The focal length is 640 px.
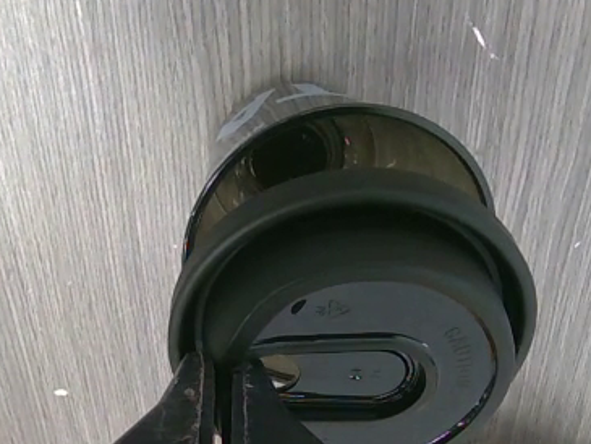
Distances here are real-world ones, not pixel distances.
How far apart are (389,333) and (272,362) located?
0.088 ft

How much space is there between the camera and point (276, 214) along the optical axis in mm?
131

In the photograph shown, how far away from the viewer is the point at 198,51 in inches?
9.48

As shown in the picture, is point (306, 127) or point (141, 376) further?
point (141, 376)

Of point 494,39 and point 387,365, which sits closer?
point 387,365

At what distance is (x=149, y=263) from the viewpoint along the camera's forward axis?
27.3 cm

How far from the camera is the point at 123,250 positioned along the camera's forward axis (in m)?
0.268

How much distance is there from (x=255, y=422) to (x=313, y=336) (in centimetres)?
4.4

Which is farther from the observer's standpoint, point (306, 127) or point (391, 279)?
point (306, 127)

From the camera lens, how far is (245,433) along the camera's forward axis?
89 mm

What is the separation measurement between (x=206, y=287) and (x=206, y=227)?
0.095 feet

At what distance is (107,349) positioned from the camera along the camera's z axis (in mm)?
287

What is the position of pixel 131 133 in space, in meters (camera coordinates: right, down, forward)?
(-0.064, -0.034, 0.249)

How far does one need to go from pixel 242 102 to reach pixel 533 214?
0.464 ft

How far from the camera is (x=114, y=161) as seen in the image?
0.826 ft

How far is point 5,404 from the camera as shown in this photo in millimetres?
290

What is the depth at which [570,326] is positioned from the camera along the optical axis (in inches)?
12.86

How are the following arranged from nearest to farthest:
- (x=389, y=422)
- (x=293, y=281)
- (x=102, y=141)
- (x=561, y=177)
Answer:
(x=293, y=281) < (x=389, y=422) < (x=102, y=141) < (x=561, y=177)

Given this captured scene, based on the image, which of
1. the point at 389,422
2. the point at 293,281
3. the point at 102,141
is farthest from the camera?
the point at 102,141

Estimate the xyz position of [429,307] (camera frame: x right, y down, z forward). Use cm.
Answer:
(2.8, 1.8, 13.4)

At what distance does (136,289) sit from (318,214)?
0.166m

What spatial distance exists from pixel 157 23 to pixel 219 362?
0.149 m

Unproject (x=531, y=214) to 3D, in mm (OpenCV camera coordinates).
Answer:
(105, -3, 295)
